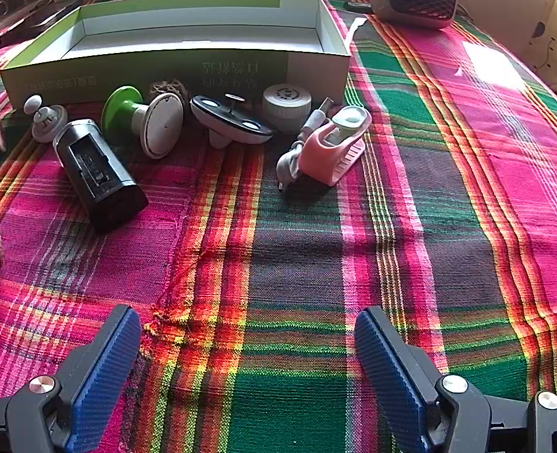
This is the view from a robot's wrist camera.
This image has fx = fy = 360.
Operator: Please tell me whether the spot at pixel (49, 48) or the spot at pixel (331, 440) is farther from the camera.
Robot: The spot at pixel (49, 48) is farther.
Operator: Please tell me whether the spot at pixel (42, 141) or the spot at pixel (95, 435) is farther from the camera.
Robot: The spot at pixel (42, 141) is farther.
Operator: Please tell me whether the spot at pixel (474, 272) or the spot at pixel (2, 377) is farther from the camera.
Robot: The spot at pixel (474, 272) is farther.
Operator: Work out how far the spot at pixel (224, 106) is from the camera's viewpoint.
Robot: I'd say 18.1 centimeters.
